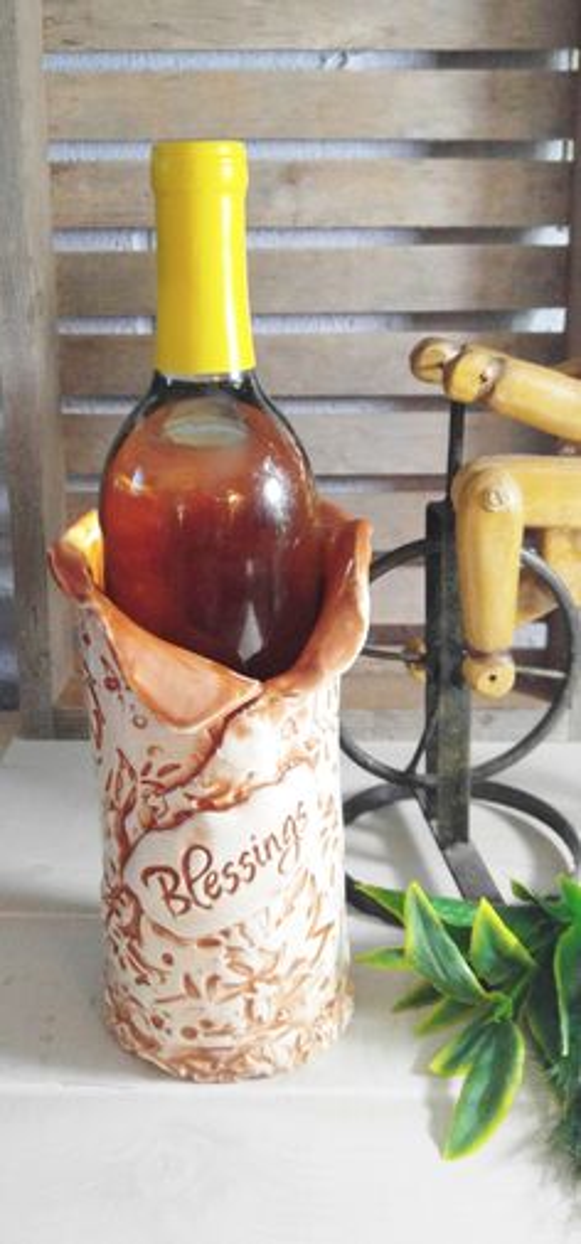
[INFO] the yellow foil bottle cap near <203, 259> width estimate (centimeters): 2.7
[INFO] the wine bottle near <212, 447>_width (centimeters): 6.3
[INFO] larger object (the ceramic bottle holder near <220, 828> vs the yellow foil bottle cap near <203, 259>): ceramic bottle holder
